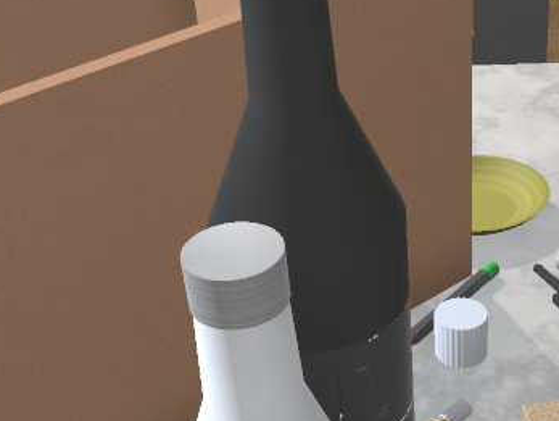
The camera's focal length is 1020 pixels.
Q: distance between pixel 401,21 and the pencil located at 463,291?
18.2 centimetres
Could you estimate how far the pencil located at 463,291 is from the camera?
63.0 centimetres
Distance from pixel 350,339 to pixel 395,120?
21.6 centimetres
the depth at pixel 219,339?
29.1 centimetres
